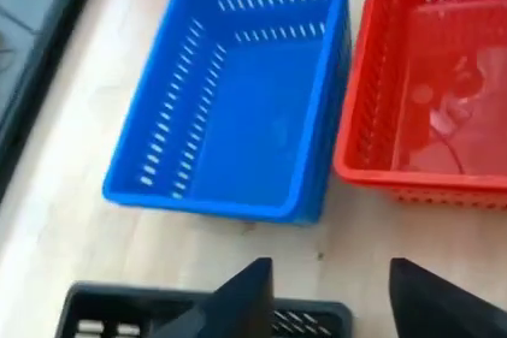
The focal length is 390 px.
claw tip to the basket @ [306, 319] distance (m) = 0.068
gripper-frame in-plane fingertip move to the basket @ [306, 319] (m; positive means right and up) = [-0.006, -0.048]
